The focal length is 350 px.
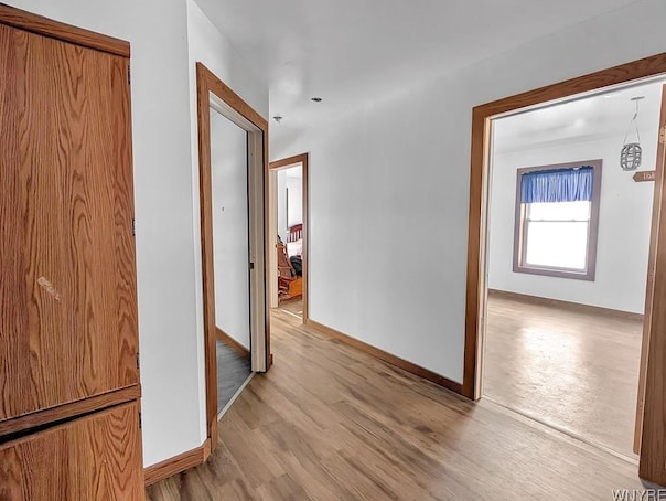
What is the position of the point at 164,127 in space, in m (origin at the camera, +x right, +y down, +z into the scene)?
(-0.82, -0.60, 1.71)

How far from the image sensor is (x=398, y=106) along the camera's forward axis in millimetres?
3117

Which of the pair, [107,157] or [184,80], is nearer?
[107,157]

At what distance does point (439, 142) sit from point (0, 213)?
2647mm

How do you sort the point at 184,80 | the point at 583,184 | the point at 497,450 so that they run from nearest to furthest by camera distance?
1. the point at 184,80
2. the point at 497,450
3. the point at 583,184

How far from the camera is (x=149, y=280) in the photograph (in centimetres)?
170

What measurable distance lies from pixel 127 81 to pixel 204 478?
1878mm

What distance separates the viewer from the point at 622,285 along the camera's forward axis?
485cm

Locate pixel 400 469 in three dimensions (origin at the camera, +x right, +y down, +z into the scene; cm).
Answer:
(36, 117, 192)

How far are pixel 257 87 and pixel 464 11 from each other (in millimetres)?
1549

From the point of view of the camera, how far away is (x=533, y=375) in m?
3.09

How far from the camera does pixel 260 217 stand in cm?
293

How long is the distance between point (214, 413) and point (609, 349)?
12.8ft

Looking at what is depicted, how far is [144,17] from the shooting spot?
63.4 inches

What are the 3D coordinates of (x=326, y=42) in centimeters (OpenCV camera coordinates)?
(-4, -129, 218)

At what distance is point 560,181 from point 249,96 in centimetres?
500

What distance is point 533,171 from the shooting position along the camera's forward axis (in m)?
5.75

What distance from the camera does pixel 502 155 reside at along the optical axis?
20.2ft

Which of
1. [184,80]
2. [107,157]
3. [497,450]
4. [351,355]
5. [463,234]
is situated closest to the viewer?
[107,157]

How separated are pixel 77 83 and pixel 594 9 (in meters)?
2.42

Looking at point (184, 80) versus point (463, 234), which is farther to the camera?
point (463, 234)

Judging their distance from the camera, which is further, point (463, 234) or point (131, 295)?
point (463, 234)

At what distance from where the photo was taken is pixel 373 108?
337cm
